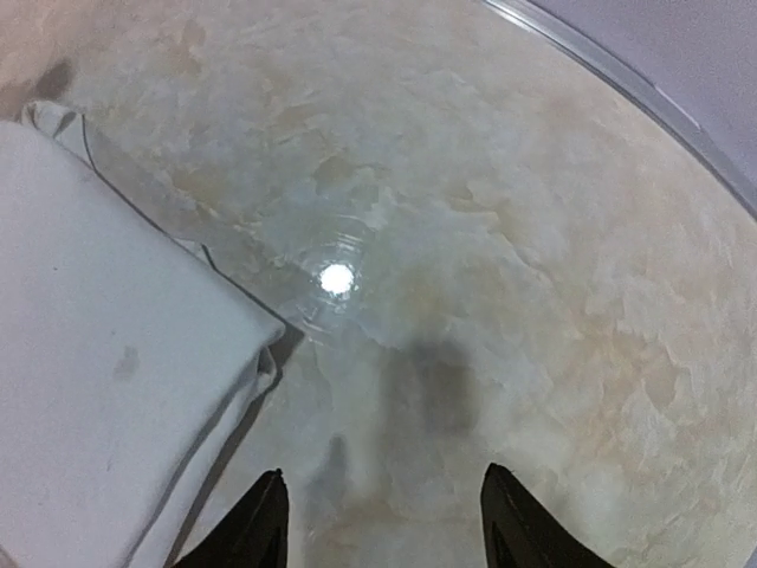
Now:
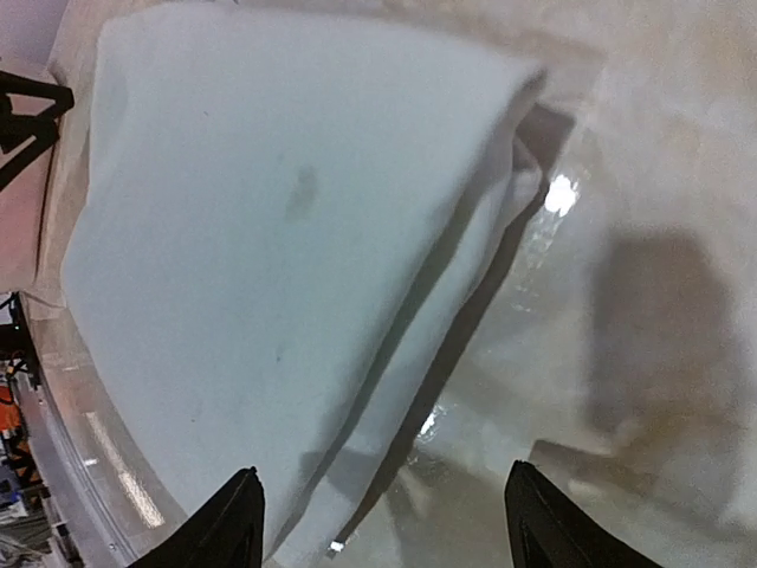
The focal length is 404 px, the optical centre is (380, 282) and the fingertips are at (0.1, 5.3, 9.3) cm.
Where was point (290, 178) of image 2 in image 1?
[118, 349]
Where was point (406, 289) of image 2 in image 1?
[191, 442]
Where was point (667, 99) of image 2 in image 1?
[366, 329]
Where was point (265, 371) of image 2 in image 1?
[99, 476]
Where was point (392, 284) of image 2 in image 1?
[183, 439]
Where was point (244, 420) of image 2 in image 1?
[83, 507]
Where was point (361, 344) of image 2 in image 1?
[165, 470]
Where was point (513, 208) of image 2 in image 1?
[256, 393]
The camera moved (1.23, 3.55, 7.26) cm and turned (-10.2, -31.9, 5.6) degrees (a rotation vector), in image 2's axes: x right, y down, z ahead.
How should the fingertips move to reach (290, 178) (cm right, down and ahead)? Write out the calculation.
In image 1: (118, 349)
Lens distortion: too large to triangulate
Depth ≈ 12.0 cm
Right of the camera ≈ -2.8 cm
Down from the camera ≈ -3.2 cm
From the fingertips = (right, down, depth) - fingertips = (-2.8, -3.2, 12.0) - (0.1, 5.3, 9.3) = (-2.9, -8.5, 2.7) cm
Is that point where the fingertips would close? no
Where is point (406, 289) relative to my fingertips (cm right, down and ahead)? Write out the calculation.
In image 1: (191, 442)
Lens distortion: too large to triangulate
Depth ≈ 10.4 cm
Right of the camera = (x - centre x) × depth / focal length = (406 - 380) × 10.4 / 404 = 0.7 cm
Down from the camera = (y - centre y) × depth / focal length = (289 - 282) × 10.4 / 404 = 0.2 cm
From the fingertips = (right, down, depth) - fingertips = (0.7, 0.2, 10.4) - (0.1, 5.3, 9.3) = (0.6, -5.1, 1.1) cm
Is that point where the fingertips would close? no
